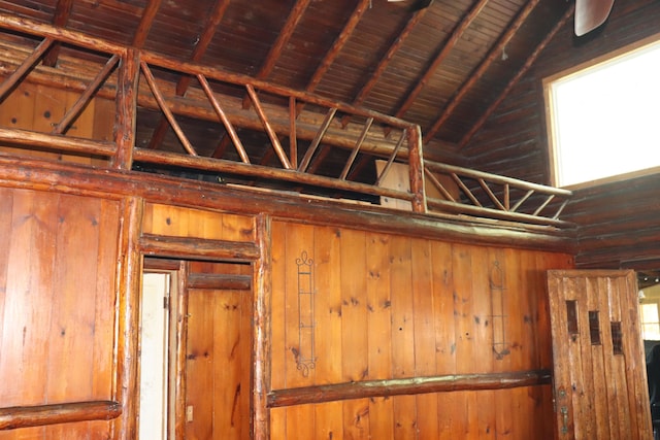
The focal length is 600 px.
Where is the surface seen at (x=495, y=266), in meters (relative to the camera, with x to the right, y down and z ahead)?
(1.82, 0.51, 6.59)

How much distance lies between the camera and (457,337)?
6062 mm

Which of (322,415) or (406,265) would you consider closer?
(322,415)

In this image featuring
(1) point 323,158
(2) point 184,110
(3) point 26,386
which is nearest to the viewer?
(3) point 26,386

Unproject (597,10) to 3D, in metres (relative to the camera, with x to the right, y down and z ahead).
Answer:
(1.84, -1.44, 4.14)

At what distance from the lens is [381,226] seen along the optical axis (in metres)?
5.55

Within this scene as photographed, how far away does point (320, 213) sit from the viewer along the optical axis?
5117 millimetres

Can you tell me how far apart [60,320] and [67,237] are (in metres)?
0.54

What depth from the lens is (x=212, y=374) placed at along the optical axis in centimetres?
586

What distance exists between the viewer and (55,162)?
387 cm

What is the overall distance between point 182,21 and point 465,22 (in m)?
3.41

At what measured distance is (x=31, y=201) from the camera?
12.6ft

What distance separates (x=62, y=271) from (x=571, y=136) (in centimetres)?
677

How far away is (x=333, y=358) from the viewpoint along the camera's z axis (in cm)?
504

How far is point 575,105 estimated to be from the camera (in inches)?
323

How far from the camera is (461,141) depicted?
941 centimetres

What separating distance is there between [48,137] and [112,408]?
5.97ft

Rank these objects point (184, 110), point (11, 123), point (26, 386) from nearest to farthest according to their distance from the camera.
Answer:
point (26, 386) < point (11, 123) < point (184, 110)

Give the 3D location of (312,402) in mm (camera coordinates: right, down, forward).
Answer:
(-136, 1463, 4816)

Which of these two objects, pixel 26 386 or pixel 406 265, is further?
pixel 406 265

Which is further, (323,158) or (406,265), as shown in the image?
(323,158)

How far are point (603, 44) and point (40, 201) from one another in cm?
711

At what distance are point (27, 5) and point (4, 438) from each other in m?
3.95
